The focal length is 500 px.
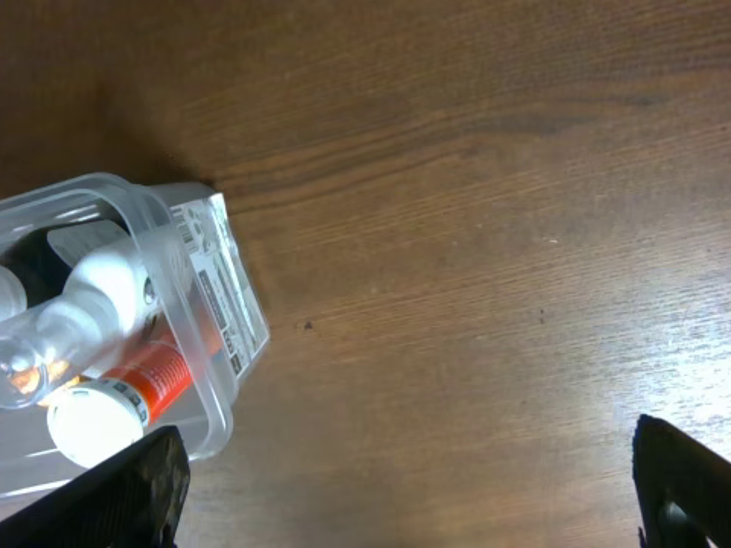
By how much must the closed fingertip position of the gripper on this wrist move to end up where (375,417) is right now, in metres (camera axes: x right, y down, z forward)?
(0.002, 0.059, 0.228)

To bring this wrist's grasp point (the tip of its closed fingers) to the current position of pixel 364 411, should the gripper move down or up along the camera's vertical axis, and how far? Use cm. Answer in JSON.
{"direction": "down", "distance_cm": 5.5}

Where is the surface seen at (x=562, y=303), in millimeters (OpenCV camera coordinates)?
(116, 17, 283)

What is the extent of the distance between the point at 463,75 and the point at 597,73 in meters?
0.069

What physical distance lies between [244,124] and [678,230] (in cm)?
25.0

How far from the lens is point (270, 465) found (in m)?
0.345

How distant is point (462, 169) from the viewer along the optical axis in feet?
0.891

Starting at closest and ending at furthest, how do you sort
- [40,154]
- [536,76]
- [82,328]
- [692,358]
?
[82,328], [536,76], [692,358], [40,154]

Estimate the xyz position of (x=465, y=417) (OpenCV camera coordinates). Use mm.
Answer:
(64, 92, 313)

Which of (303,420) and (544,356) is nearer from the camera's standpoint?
(544,356)

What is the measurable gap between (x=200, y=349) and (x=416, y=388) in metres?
0.147

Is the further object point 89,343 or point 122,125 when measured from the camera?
point 122,125

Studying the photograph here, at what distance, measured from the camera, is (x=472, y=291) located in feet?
0.950

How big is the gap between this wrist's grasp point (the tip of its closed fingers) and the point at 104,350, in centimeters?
15.7

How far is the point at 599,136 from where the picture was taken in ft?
0.840

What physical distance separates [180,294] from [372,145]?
5.13 inches

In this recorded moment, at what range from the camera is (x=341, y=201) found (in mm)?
287

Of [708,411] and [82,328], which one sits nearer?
[82,328]

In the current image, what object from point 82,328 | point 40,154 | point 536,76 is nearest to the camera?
point 82,328

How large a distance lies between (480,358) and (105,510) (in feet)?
0.832

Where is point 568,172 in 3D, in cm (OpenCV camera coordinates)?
(11.1, -5.5, 26.3)

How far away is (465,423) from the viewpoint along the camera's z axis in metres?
0.314

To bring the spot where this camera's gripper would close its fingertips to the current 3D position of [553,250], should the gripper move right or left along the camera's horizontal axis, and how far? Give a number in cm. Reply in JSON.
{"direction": "right", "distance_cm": 10.3}

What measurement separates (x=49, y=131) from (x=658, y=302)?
14.66 inches

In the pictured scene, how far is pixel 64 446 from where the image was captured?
186 millimetres

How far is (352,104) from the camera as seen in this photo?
0.271 meters

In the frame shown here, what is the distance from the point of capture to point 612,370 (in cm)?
29.0
